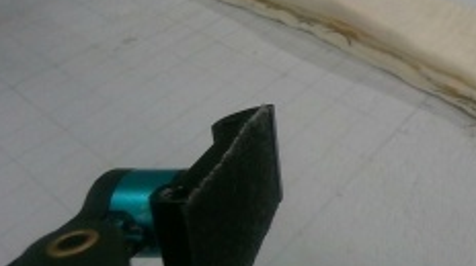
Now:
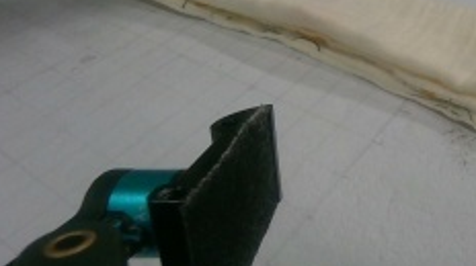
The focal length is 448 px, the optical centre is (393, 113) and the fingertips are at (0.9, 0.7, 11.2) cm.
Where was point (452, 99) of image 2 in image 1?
[472, 95]
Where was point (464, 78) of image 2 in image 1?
out of view
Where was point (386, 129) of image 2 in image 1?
[410, 120]
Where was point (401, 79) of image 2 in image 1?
[426, 75]
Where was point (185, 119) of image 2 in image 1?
[221, 101]
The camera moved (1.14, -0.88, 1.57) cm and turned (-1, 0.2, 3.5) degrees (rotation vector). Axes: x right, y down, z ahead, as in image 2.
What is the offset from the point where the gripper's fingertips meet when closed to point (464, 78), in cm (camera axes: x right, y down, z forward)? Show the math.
Match in image 1: out of view, so can't triangulate
Depth by eye ≈ 20.8 cm
Right of the camera = (x - centre x) * depth / focal length = (464 - 393) * 20.8 / 448 = 3.3 cm
Down from the camera = (y - centre y) * depth / focal length = (78 - 113) * 20.8 / 448 = -1.6 cm
From the fingertips = (right, down, depth) - fingertips = (3.3, -1.6, 20.8) - (0.9, 0.7, 11.2) = (2.4, -2.3, 9.6) cm
Between the fingers? no
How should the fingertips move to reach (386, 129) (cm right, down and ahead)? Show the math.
Match in image 1: (410, 120)
Lens distortion: small
With the camera's turn undone = (410, 120) rotated by (1, -0.2, -3.5) degrees = (409, 111)
Parallax in x = 409 - 386 = 23 px
Pixels from centre = 409 - 393 = 16 px
Depth = (focal length * move right - pixels from centre * move ahead) / parallax = (448 * 1.14 - 16 * 1.57) / 23 = (510.72 - 25.12) / 23 = 485.6 / 23 = 21.1 cm
Right of the camera = (x - centre x) * depth / focal length = (386 - 393) * 21.1 / 448 = -0.3 cm
Down from the camera = (y - centre y) * depth / focal length = (129 - 113) * 21.1 / 448 = 0.8 cm
From the fingertips = (right, down, depth) - fingertips = (-0.3, 0.8, 21.1) - (0.9, 0.7, 11.2) = (-1.2, 0.1, 9.9) cm
Between the fingers? no
